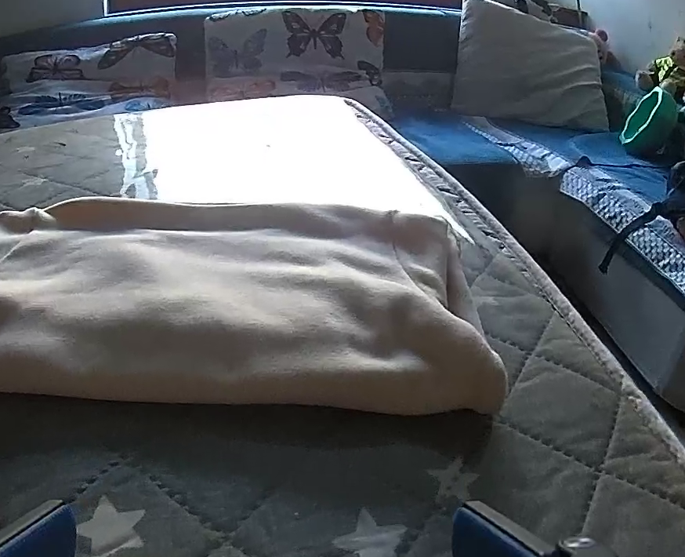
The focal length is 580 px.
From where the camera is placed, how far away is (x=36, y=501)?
0.176 m

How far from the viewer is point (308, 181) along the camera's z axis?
1.490 ft

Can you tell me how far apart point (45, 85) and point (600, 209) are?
169.6cm

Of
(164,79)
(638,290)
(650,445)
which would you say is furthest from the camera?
(164,79)

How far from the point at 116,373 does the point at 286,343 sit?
0.230 feet

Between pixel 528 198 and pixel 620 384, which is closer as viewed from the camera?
pixel 620 384

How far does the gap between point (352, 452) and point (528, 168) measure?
60.07 inches

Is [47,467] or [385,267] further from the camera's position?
[385,267]

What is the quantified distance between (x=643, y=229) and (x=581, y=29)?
1.380 metres

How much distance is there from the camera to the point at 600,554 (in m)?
0.079

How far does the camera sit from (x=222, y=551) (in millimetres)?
169

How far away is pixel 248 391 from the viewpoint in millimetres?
219

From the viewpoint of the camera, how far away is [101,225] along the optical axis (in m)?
0.324

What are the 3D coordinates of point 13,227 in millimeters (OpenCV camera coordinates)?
(-200, -37, 318)

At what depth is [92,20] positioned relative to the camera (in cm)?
184.9

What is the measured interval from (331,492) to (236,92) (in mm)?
1827

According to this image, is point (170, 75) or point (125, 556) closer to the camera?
point (125, 556)

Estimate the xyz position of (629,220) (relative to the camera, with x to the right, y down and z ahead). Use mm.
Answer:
(710, -162, 1313)

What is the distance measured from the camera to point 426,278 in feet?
0.917

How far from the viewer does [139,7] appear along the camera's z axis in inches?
81.38

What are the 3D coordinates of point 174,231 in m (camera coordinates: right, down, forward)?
(-0.094, -0.028, 0.320)

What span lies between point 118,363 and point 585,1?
2.800 m

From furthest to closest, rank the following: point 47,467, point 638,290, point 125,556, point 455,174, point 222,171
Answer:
point 455,174 > point 638,290 > point 222,171 > point 47,467 > point 125,556
